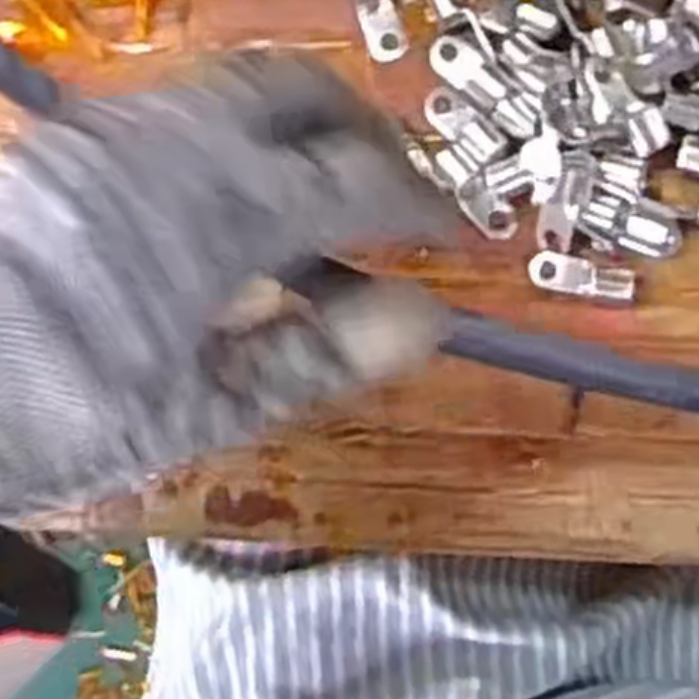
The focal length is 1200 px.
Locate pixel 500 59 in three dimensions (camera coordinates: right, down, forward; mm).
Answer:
(46, -87, 366)

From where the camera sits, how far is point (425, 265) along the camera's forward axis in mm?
370

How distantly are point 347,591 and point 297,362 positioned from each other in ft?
0.724

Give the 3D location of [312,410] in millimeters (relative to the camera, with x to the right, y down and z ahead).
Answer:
(-11, 19, 371)

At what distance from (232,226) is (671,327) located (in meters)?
0.158

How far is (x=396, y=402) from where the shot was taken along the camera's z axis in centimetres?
36.8

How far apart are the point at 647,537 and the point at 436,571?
13.4 centimetres

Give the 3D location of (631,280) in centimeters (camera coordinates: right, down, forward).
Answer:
(8.3, -2.0, 35.1)

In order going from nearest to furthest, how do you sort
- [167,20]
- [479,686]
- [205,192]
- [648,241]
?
1. [205,192]
2. [648,241]
3. [167,20]
4. [479,686]

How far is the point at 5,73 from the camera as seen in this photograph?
36.3 centimetres

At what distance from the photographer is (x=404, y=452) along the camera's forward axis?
1.201 feet

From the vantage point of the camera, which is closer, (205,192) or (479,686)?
(205,192)

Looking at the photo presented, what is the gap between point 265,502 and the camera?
0.370 metres

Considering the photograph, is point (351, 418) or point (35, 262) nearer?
point (35, 262)

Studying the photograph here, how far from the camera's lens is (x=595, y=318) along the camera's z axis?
0.353 meters

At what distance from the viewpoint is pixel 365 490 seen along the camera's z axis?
36.6 centimetres

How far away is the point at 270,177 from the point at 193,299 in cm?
3.0

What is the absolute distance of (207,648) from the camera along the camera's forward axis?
0.475 meters

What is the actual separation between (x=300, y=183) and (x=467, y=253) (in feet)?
0.403

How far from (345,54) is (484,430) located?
12.6cm

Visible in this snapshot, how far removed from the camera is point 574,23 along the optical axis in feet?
1.182

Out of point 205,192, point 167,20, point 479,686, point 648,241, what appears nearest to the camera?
point 205,192

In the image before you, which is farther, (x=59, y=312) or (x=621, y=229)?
(x=621, y=229)
